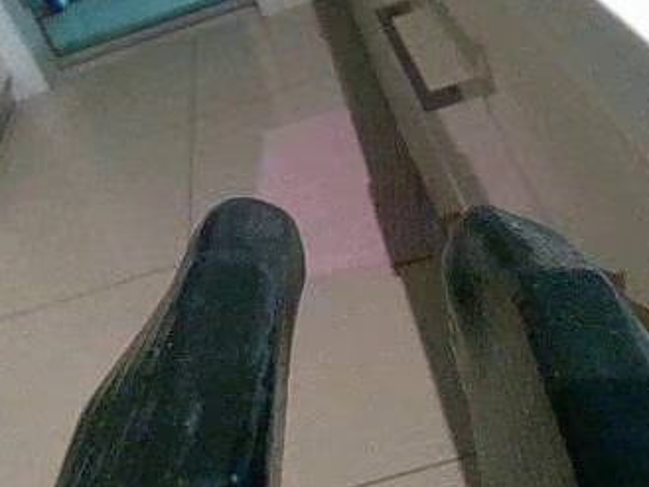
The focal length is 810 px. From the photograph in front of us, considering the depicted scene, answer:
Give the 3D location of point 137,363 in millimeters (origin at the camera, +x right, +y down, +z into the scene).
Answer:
(-16, 10, 69)

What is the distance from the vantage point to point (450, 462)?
955 mm

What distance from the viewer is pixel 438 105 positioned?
593mm

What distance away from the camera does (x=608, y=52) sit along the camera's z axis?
0.197 m

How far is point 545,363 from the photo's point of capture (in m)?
0.069

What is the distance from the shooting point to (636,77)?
7.29 inches

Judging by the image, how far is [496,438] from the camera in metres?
0.085

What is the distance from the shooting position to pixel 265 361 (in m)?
0.068

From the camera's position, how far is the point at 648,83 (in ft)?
0.591

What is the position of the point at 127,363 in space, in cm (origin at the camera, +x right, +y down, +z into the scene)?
(-1.7, 1.0, 7.1)

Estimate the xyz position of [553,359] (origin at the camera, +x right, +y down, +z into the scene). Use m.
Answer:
(0.019, 0.010, 0.069)

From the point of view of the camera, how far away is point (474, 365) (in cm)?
9.6
